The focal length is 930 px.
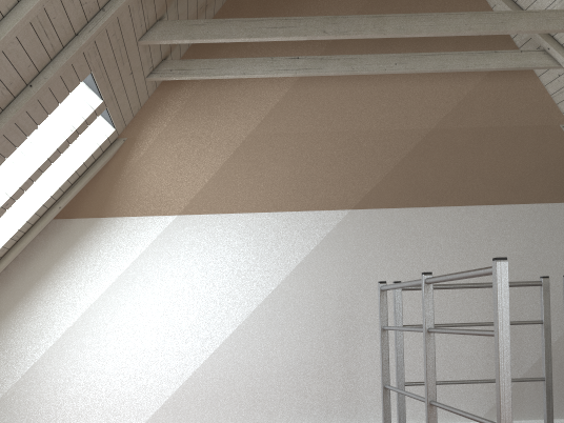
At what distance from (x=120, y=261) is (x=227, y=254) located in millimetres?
623

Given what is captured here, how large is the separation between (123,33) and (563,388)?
3337 millimetres

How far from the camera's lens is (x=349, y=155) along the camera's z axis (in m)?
5.29

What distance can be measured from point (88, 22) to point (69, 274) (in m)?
2.27

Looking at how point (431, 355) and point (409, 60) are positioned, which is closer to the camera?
point (431, 355)

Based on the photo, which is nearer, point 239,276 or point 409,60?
point 409,60

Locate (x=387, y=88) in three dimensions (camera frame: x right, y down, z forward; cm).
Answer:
(56, -64, 512)

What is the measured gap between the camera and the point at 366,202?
546 cm

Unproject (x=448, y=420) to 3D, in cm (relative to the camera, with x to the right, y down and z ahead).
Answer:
(98, 122, 538)

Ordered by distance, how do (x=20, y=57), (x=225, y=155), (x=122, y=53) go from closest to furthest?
(x=20, y=57) → (x=122, y=53) → (x=225, y=155)

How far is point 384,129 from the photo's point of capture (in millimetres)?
5233

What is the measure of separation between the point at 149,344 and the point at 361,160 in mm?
1594

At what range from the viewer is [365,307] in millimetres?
5410

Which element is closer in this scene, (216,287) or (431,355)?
(431,355)

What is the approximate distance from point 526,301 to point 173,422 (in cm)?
218

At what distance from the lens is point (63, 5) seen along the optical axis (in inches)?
119

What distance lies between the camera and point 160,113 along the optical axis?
199 inches

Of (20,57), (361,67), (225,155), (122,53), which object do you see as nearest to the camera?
(20,57)

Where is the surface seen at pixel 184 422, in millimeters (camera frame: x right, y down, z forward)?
(-561, 1217, 5237)

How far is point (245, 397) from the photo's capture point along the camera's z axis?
5286mm

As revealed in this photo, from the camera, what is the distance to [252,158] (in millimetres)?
5239

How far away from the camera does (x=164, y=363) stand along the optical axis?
17.3ft

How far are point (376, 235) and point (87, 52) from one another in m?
2.41
